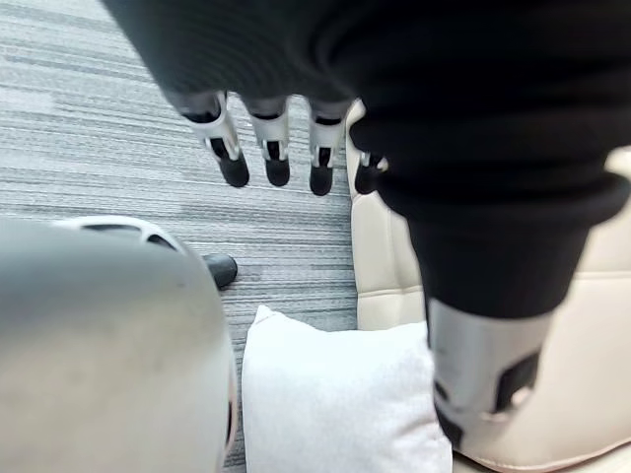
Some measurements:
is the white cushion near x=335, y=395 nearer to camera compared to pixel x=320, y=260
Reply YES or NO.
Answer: YES
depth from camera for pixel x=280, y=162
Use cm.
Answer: 17.1
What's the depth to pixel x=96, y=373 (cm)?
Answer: 10.1
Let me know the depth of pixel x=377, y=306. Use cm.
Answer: 53.0
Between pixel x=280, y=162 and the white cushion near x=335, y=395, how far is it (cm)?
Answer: 24.5
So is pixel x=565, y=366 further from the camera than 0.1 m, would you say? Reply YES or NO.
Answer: YES
